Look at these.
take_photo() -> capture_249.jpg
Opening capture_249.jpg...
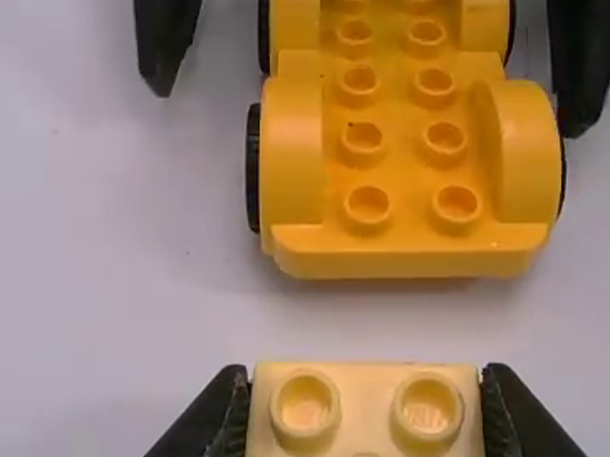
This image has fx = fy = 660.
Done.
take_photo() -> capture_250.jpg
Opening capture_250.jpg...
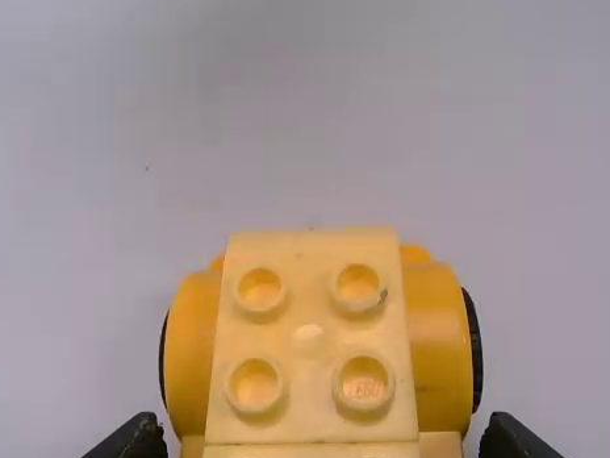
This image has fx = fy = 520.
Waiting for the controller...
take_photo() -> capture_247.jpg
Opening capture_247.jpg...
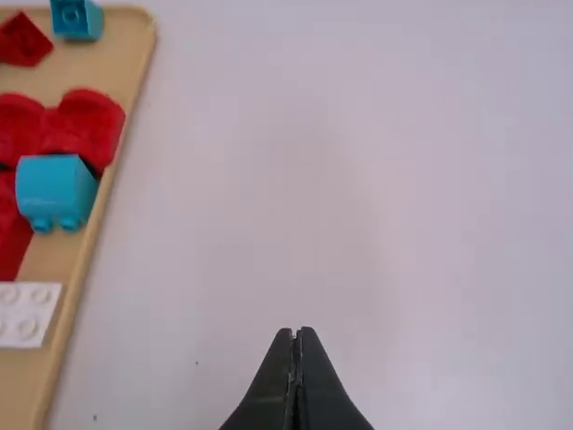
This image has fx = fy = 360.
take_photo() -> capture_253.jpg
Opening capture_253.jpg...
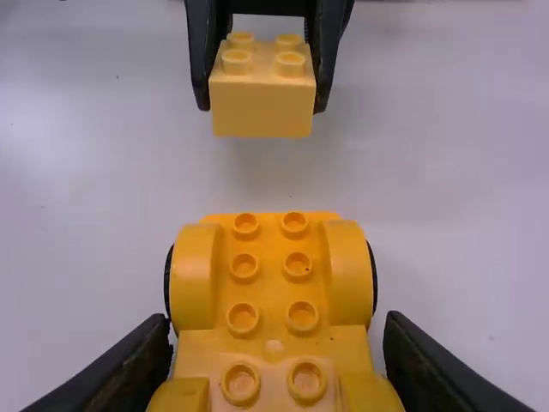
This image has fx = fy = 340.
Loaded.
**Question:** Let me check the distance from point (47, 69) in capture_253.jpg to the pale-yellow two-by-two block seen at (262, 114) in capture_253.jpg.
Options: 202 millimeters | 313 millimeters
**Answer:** 202 millimeters

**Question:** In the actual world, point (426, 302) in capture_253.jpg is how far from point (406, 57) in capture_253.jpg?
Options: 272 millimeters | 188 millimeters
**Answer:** 188 millimeters

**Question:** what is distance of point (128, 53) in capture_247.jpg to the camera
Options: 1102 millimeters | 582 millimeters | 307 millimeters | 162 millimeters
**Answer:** 307 millimeters

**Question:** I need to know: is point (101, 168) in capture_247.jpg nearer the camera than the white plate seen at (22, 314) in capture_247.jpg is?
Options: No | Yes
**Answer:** No

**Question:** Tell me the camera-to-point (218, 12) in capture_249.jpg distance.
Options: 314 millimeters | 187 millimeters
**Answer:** 187 millimeters

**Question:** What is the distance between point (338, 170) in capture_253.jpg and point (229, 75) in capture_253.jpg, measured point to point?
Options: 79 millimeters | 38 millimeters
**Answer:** 79 millimeters

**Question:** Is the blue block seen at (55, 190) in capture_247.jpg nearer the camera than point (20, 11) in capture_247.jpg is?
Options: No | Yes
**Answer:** Yes

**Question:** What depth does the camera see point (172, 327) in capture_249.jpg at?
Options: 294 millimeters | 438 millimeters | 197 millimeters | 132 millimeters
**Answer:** 132 millimeters

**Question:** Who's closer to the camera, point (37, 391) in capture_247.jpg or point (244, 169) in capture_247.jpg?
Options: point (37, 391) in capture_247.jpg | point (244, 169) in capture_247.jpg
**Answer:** point (37, 391) in capture_247.jpg

